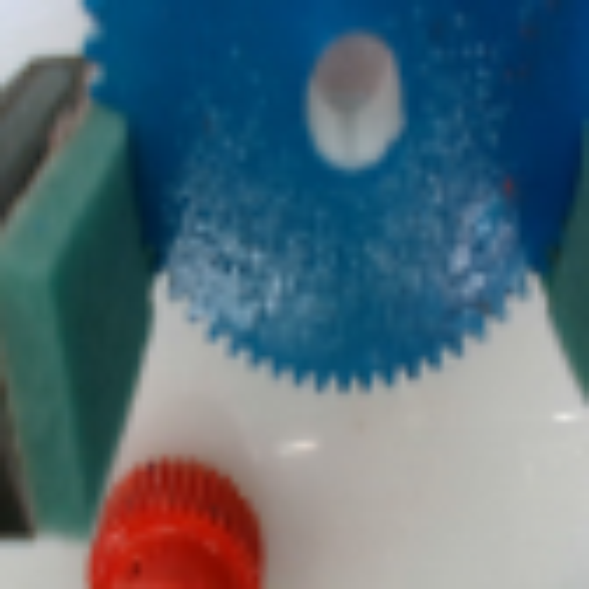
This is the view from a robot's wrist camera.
At what distance from the camera does point [431, 473] appear?
A. 0.33 meters
B. 0.49 meters
Answer: A. 0.33 meters
If I'm looking through this camera, how far away is point [410, 452]?
A. 0.22 meters
B. 0.47 meters
C. 0.68 meters
D. 0.32 meters
Answer: D. 0.32 meters
At what distance from the camera does point [515, 571] appear?
A. 0.25 meters
B. 0.56 meters
C. 0.37 meters
Answer: C. 0.37 meters
